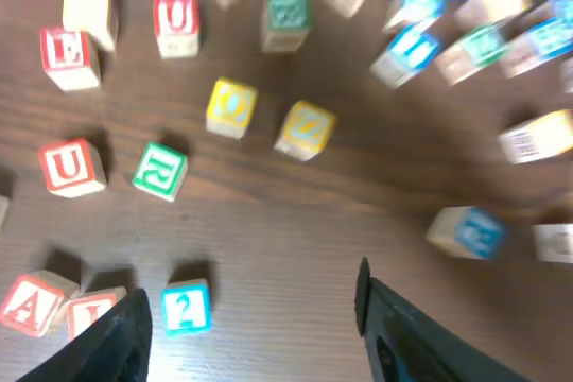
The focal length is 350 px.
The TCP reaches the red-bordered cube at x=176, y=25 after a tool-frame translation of 5.2 cm to the left, 7.6 cm up and 20.0 cm forward.
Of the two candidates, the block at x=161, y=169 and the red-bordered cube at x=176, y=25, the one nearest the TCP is the block.
